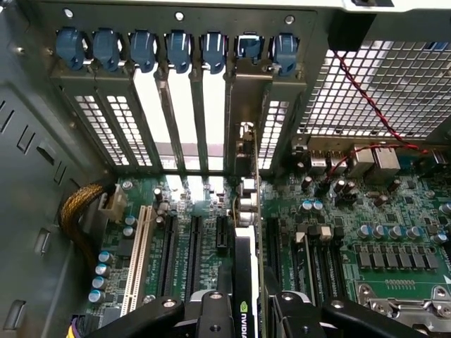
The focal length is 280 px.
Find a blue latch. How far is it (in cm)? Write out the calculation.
Position in the image: (69, 39)
Edge pixels: (70, 28), (70, 68)
Apparent span = 68 − 28 = 40 px
Real span ≈ 2.1 cm
Distance = focal length × real span ÷ apparent span = 280 × 2.1 ÷ 40 = 14.7 cm
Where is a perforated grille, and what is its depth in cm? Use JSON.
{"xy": [87, 102], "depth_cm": 17.6}
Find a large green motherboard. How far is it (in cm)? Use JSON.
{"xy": [402, 264], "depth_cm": 21.1}
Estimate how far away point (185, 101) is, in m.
0.178
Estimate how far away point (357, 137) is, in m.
0.234
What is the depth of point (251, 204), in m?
0.173
